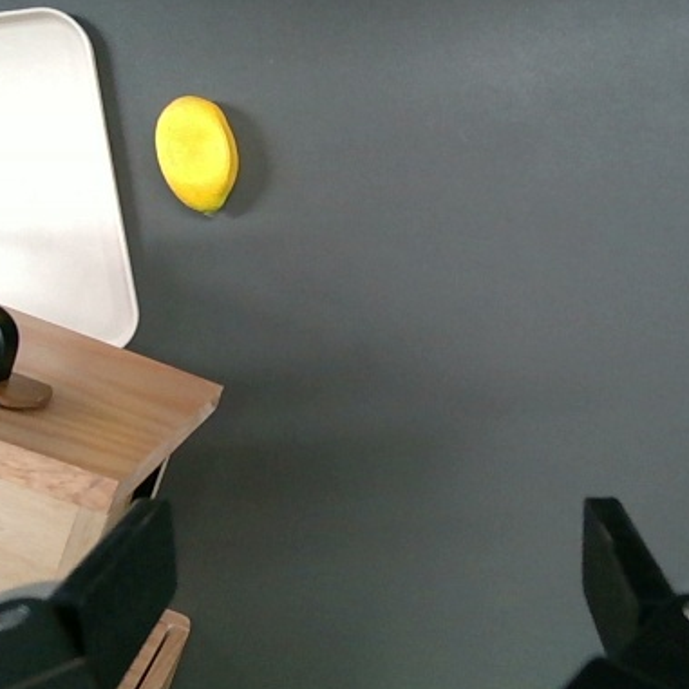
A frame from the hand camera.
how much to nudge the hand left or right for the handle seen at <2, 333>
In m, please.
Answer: Left: 0.168 metres
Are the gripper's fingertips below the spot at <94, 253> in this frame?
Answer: Yes
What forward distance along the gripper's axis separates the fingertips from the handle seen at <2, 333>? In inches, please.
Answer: 5.7 inches
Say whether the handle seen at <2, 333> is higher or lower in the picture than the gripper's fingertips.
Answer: Higher
